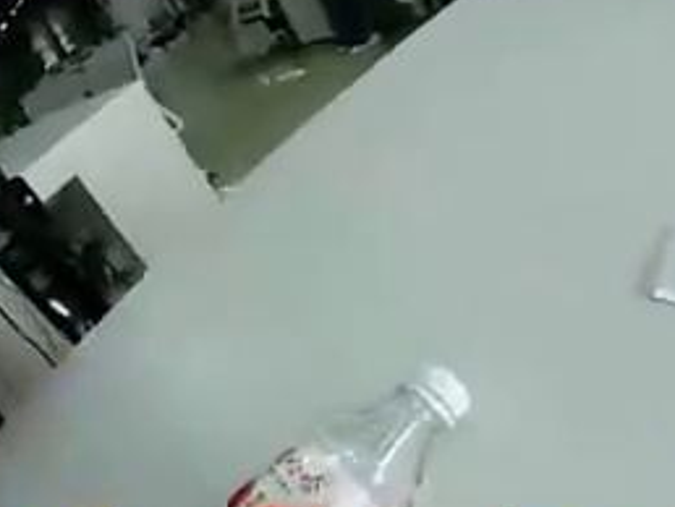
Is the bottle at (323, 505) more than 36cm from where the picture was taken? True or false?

False

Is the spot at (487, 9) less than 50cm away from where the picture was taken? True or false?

False

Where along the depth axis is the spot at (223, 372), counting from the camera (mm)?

366mm

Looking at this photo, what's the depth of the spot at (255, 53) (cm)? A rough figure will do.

455cm

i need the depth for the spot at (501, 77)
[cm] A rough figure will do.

53cm

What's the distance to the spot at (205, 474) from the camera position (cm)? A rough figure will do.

30cm

